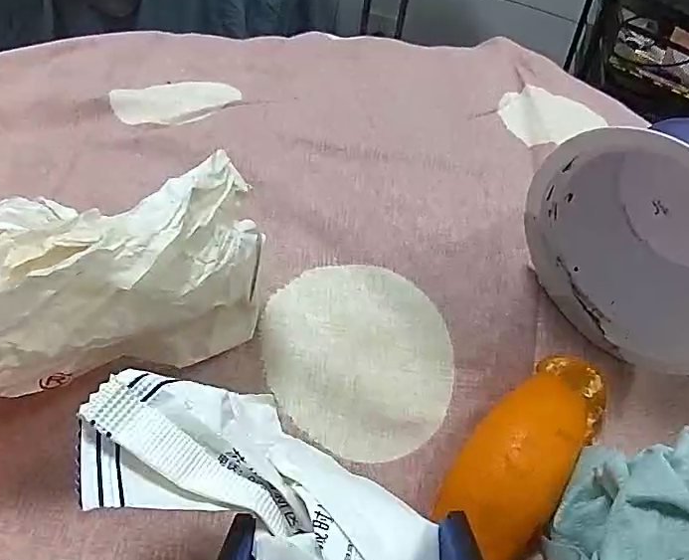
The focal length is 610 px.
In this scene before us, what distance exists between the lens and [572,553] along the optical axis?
0.507ft

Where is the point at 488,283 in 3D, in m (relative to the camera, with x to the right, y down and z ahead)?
(0.054, 0.001, 0.225)

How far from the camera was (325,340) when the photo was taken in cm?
19.9

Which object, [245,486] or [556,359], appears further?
[556,359]

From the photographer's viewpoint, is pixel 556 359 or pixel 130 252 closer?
pixel 130 252

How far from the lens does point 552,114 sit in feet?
1.02

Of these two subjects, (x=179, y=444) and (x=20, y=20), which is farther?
(x=20, y=20)

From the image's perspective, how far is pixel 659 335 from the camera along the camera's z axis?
202mm

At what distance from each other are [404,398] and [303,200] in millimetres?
89

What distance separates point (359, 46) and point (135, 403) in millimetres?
321

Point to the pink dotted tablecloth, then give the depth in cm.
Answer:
[311,166], 25.5 cm

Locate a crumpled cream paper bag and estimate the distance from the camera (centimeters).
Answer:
(53, 285), 12.7 centimeters

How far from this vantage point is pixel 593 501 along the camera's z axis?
15.9cm

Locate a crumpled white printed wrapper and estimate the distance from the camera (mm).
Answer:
[321, 544], 103 mm

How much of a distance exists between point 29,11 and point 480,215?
80.3 centimetres

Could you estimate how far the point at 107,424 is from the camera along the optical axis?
0.11m

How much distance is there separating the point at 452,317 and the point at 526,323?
3.0 cm

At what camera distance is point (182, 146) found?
10.31 inches

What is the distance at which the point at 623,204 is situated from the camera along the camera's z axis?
208 mm

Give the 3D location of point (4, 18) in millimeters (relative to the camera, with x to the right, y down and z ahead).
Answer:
(-506, -416, 764)
